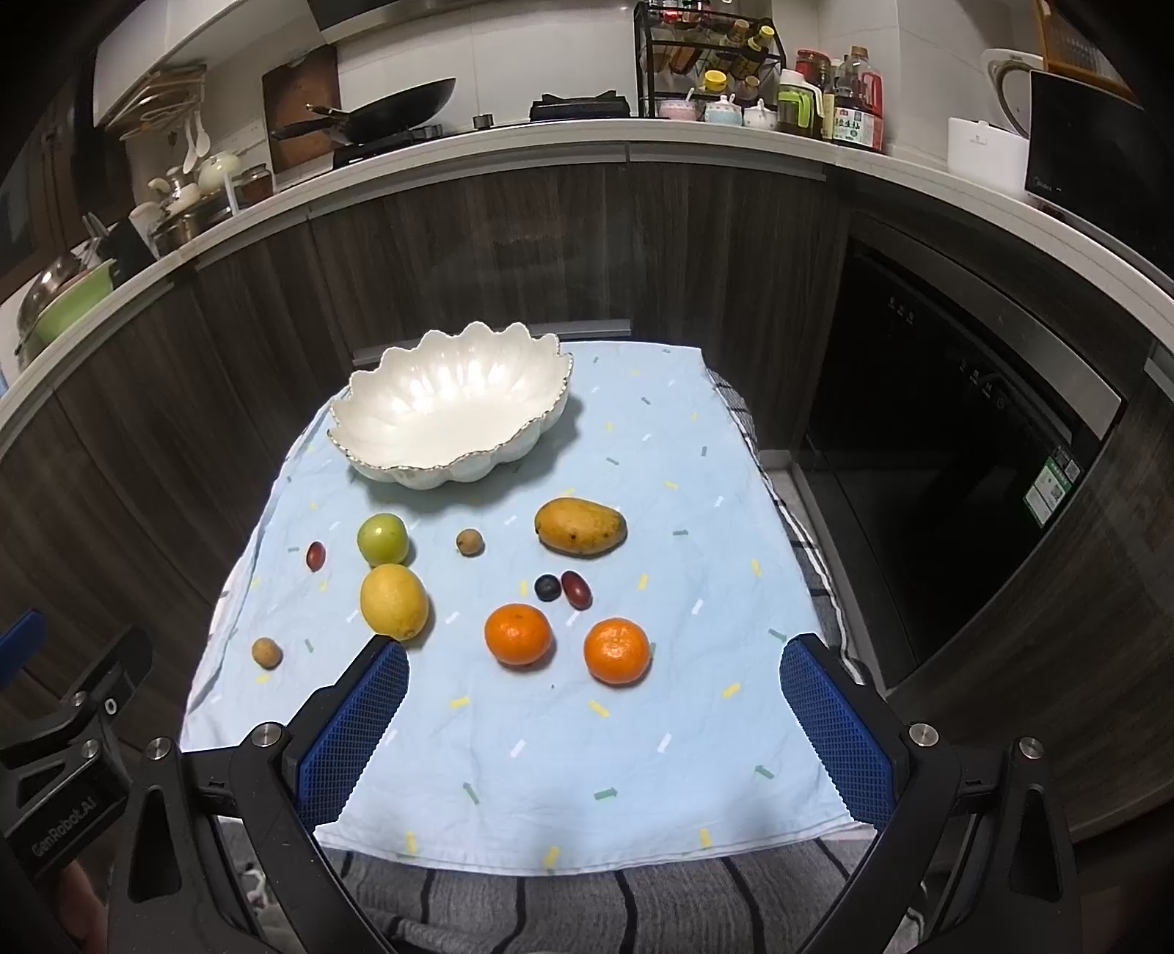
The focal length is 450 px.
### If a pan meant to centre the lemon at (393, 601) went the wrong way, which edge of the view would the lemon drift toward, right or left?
left

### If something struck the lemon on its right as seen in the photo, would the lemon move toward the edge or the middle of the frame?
the edge

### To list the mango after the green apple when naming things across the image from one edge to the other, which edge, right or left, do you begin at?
left

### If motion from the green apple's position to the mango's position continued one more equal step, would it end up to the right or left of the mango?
right

